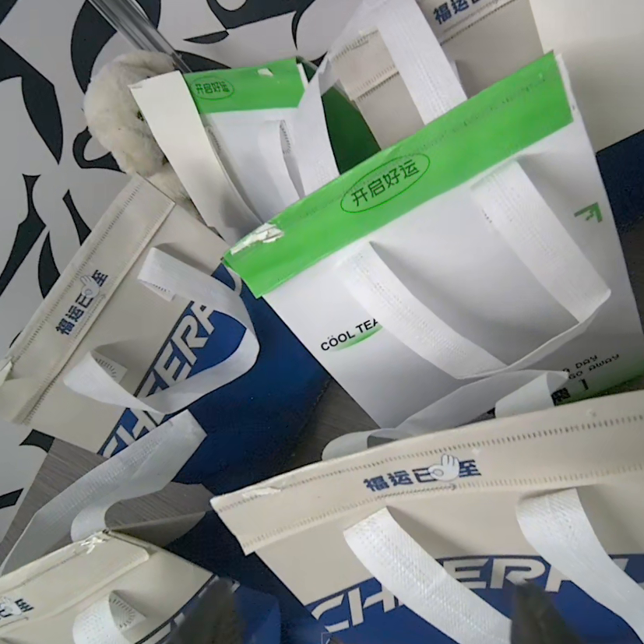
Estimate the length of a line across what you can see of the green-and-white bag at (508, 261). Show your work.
Real size ≈ 17.4 cm
Opposite edges: (323, 364), (609, 206)
Size in the image = √((609 - 323)² + (364 - 206)²) = 327 px
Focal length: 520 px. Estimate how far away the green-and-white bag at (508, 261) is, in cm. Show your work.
Distance = focal length × real size / size in the image = 520 × 17.4 / 327 = 27.7 cm
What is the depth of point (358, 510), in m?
0.226
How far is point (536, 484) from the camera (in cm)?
20.3
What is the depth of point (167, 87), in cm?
43.6
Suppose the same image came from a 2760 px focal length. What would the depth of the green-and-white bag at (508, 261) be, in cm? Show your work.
Distance = focal length × real size / size in the image = 2760 × 17.4 / 327 = 146.9 cm
